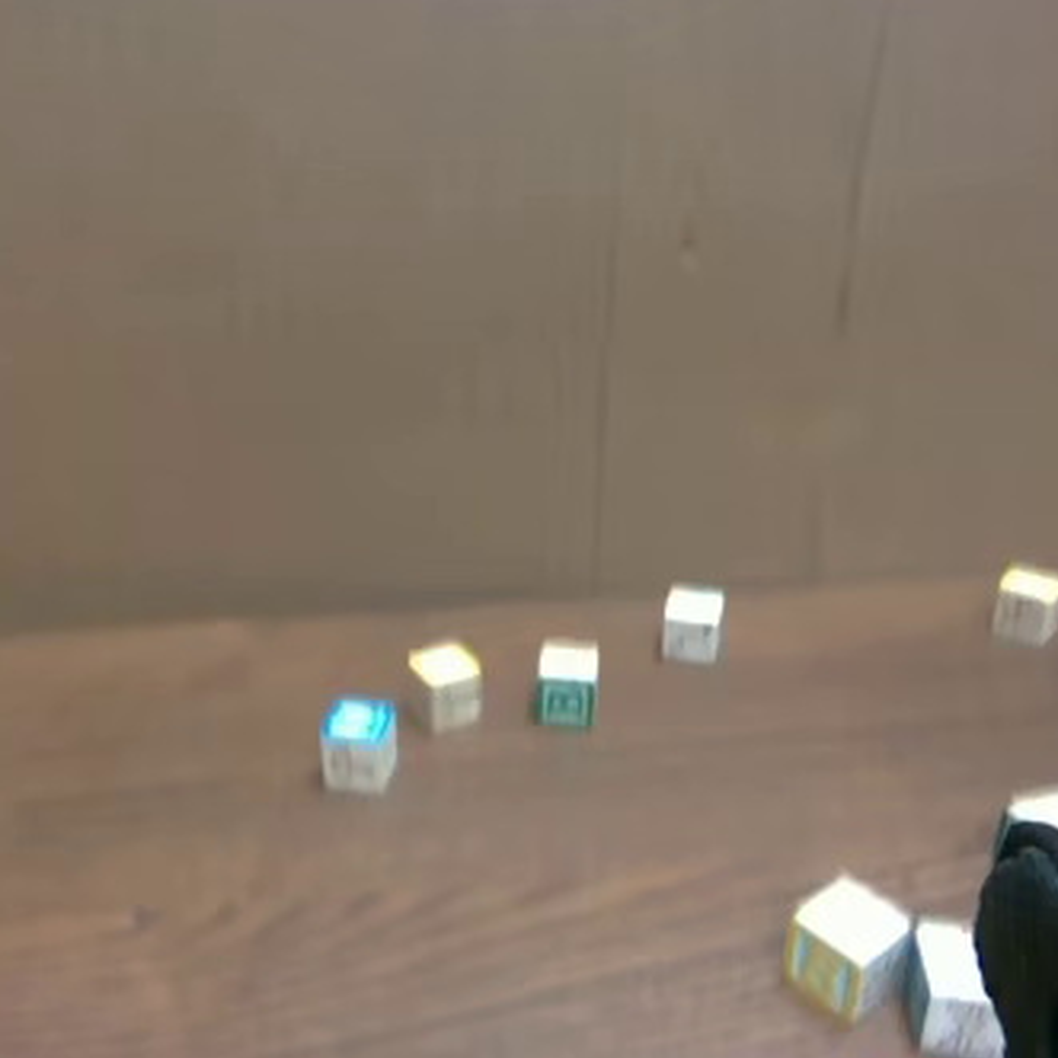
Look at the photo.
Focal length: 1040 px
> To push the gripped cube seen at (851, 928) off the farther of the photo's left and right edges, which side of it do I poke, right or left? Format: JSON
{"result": "right"}
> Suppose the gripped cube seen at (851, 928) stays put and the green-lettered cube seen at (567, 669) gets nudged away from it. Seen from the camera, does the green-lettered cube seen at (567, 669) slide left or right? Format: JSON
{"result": "left"}
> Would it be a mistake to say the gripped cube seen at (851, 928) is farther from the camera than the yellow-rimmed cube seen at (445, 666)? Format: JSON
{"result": "yes"}
